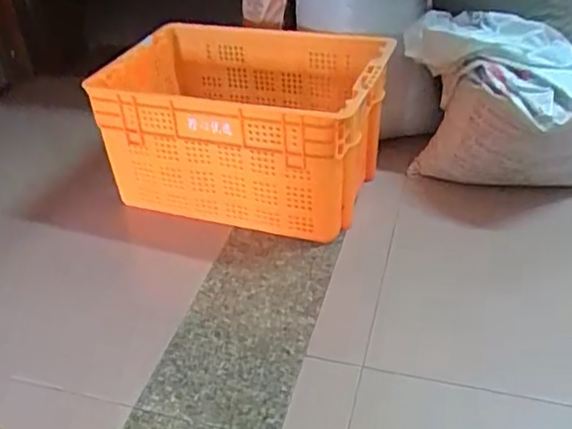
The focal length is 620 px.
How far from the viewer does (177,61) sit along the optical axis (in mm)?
1687

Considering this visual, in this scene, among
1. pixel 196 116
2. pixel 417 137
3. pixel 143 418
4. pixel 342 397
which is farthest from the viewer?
pixel 417 137

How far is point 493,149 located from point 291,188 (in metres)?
0.495

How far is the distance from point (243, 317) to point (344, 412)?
26.1 cm

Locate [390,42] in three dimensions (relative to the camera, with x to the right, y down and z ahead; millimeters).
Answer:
(246, -405, 1484)

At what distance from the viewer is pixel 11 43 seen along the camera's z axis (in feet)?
6.825

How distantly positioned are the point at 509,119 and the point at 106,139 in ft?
2.944

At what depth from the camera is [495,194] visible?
5.187ft

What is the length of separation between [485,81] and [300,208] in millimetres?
516

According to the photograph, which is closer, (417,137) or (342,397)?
(342,397)

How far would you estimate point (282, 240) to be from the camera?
55.18 inches

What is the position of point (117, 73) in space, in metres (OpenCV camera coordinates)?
(-0.374, -0.313, 1.372)

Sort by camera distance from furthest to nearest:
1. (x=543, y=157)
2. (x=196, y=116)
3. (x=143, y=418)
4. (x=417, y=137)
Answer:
1. (x=417, y=137)
2. (x=543, y=157)
3. (x=196, y=116)
4. (x=143, y=418)

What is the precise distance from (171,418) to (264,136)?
1.850ft

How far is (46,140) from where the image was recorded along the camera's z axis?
76.18 inches

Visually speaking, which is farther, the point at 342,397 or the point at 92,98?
the point at 92,98

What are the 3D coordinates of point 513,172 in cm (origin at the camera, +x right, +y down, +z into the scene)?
(54.4, -9.9, 151.3)

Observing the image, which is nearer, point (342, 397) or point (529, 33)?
point (342, 397)

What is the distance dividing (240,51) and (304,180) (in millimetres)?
446

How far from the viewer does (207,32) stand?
157.0 centimetres

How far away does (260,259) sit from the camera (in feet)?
4.493

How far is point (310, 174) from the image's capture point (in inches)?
50.56

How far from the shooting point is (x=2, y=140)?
1.928 meters
